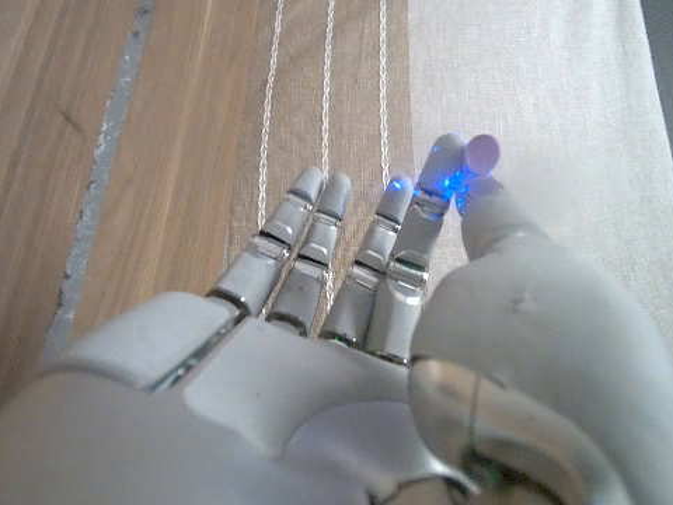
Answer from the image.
<question>quick check: the spot at pixel x=56, y=320 or the spot at pixel x=145, y=54 closer to cam?</question>
<answer>spot at pixel x=56, y=320</answer>
<question>Could you estimate how far the spot at pixel x=89, y=251 is from the camera? (in cm)</question>
<answer>26.2</answer>
<question>distance from camera to the spot at pixel x=58, y=119? (in cm)</question>
<answer>24.0</answer>
<question>Tell me how far it is between the spot at pixel x=58, y=119 and the spot at pixel x=56, y=320. (in cm)</question>
<answer>12.9</answer>
<question>What's the as-the-crow-flies distance from the spot at pixel x=46, y=194 to the spot at pixel x=89, y=251? (in cm)</question>
<answer>4.9</answer>
<question>The spot at pixel x=153, y=133 or the spot at pixel x=46, y=194, farther from camera?</question>
<answer>spot at pixel x=153, y=133</answer>
<question>Tell me how far into the scene the spot at pixel x=38, y=21 sits, measured from the camera. (in cm)</question>
<answer>23.0</answer>
<question>Estimate how far the spot at pixel x=153, y=133 lies from the spot at pixel x=145, y=54 in the physical scene. (in cm)</question>
<answer>7.5</answer>
